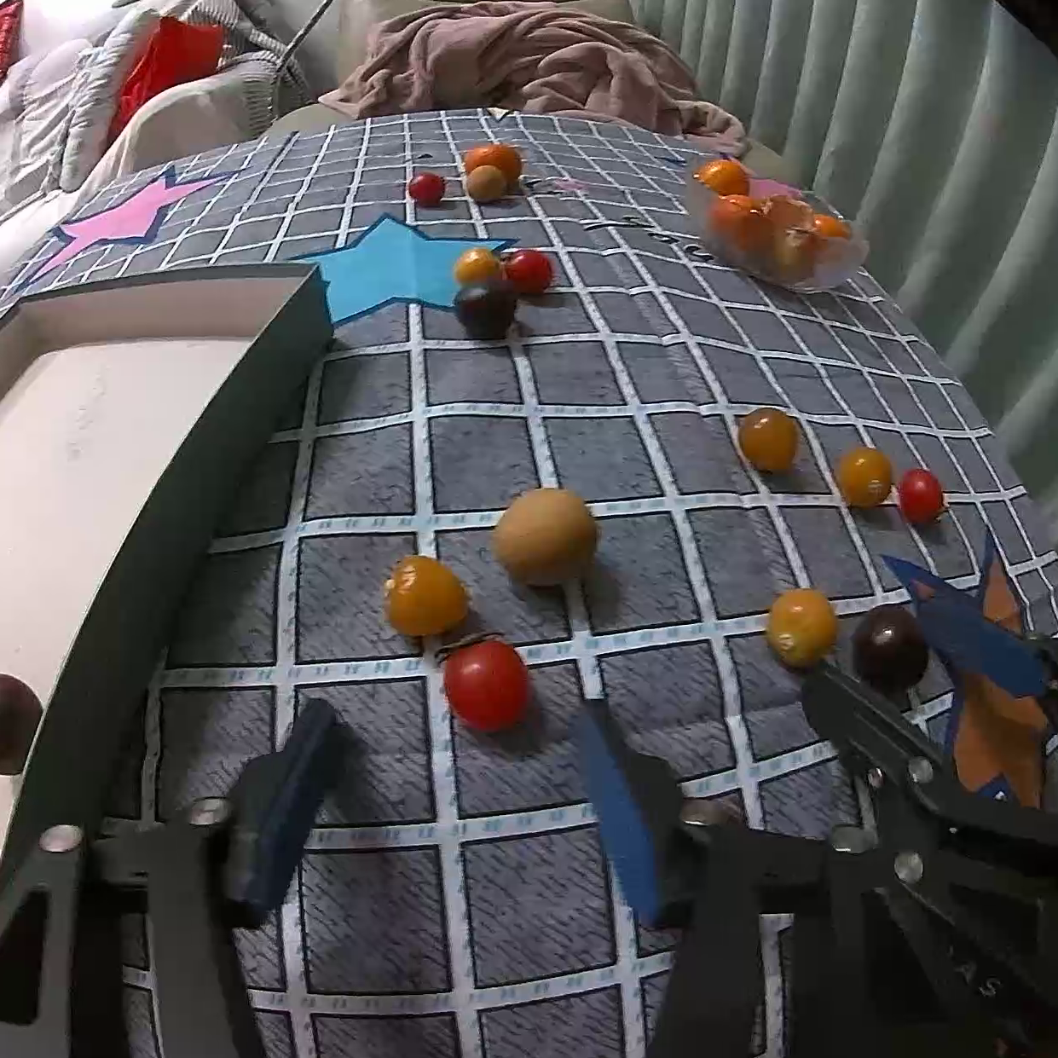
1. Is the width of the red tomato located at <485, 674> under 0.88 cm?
No
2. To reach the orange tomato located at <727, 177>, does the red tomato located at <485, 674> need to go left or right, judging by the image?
right
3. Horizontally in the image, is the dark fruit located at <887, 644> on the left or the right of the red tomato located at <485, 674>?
right
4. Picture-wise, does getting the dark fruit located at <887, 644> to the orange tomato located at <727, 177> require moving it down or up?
up
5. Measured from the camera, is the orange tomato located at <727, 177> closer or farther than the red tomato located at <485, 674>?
farther
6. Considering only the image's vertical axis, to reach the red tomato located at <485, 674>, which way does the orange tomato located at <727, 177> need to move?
down
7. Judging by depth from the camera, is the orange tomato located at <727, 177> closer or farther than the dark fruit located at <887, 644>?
farther
